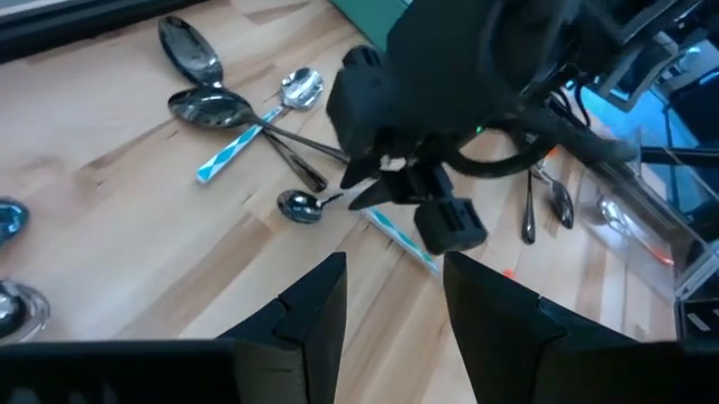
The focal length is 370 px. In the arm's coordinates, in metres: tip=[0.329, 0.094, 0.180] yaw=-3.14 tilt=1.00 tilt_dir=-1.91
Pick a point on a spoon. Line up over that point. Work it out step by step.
Spoon: pixel (300, 207)
Where the gripper would land: (252, 363)
Offset right in the image ≈ 0.017 m
Offset up in the image ≈ 0.124 m
Image right, in the arm's axes = (cos(yaw), sin(yaw)) = (cos(-3.14), sin(-3.14)) = (-1.000, -0.002)
Image up, in the arm's axes = (-sin(yaw), cos(yaw)) = (0.002, -1.000)
Move = offset right × image right + offset up × image up = 0.017 × (-1.000, -0.002) + 0.124 × (0.002, -1.000) = (-0.017, -0.124) m
Target = tip + move = (0.329, 0.094) + (-0.017, -0.124) = (0.312, -0.030) m
Distance to move = √((-0.017)² + (-0.124)²) = 0.125 m
Lined up already (within 0.02 m)? 0.125 ≥ 0.02, so no
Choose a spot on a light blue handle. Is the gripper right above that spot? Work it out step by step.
Light blue handle: pixel (223, 157)
Where the gripper would land: (252, 363)
Offset right in the image ≈ -0.053 m
Offset up in the image ≈ 0.147 m
Image right, in the arm's axes = (cos(yaw), sin(yaw)) = (cos(-3.14), sin(-3.14)) = (-1.000, -0.002)
Image up, in the arm's axes = (-sin(yaw), cos(yaw)) = (0.002, -1.000)
Move = offset right × image right + offset up × image up = -0.053 × (-1.000, -0.002) + 0.147 × (0.002, -1.000) = (0.053, -0.147) m
Target = tip + move = (0.329, 0.094) + (0.053, -0.147) = (0.382, -0.053) m
Distance to move = √(0.053² + (-0.147)²) = 0.156 m
Lined up (within 0.02 m)? 0.156 ≥ 0.02, so no
